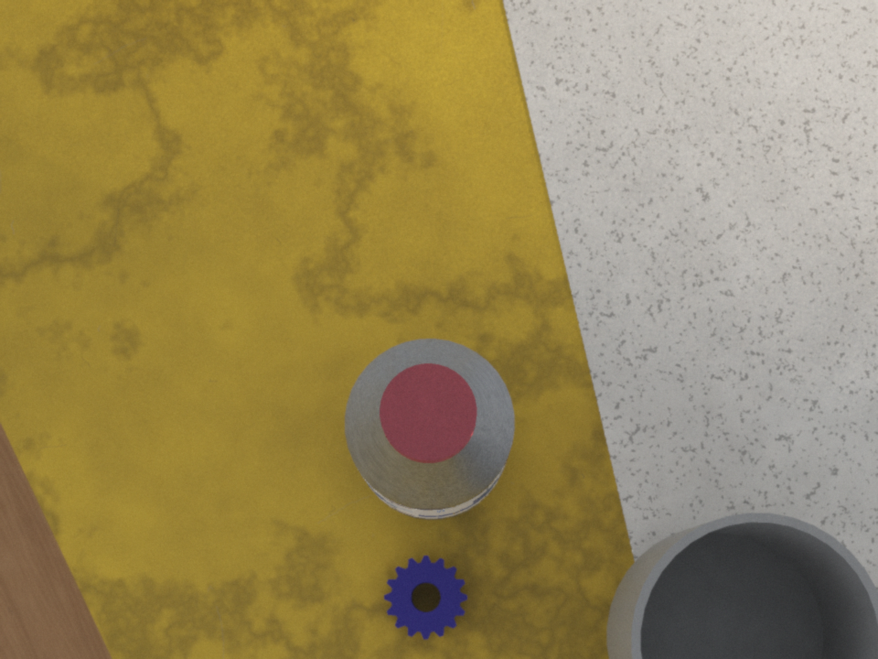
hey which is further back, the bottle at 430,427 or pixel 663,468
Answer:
Of the two, the bottle at 430,427 and pixel 663,468, the farther is pixel 663,468.
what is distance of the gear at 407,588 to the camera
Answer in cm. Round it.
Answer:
The distance between the camera and the gear at 407,588 comes out to 79 centimeters.
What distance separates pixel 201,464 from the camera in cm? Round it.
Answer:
The depth of pixel 201,464 is 82 centimeters.
